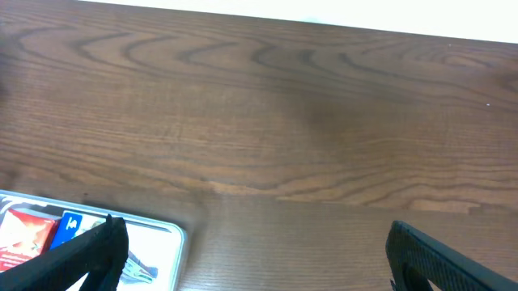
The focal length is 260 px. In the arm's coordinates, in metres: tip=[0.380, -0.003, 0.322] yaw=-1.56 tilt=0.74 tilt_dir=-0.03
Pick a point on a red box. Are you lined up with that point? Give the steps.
Red box: pixel (27, 226)
Going straight down, the gripper lands at: (248, 232)
Offset right in the picture ≈ -0.299 m
Offset up in the picture ≈ 0.004 m
Picture right, in the arm's axes = (cos(yaw), sin(yaw)) = (cos(-1.56), sin(-1.56)) = (0.011, -1.000)
Picture up, in the arm's axes = (-sin(yaw), cos(yaw)) = (1.000, 0.011)
Move = offset right × picture right + offset up × picture up = -0.299 × (0.011, -1.000) + 0.004 × (1.000, 0.011) = (0.001, 0.299) m
Goal = tip + move = (0.380, -0.003) + (0.001, 0.299) = (0.381, 0.296) m
Length of the move = √(0.001² + 0.299²) = 0.299 m
Lined up (within 0.02 m)? 0.299 ≥ 0.02, so no
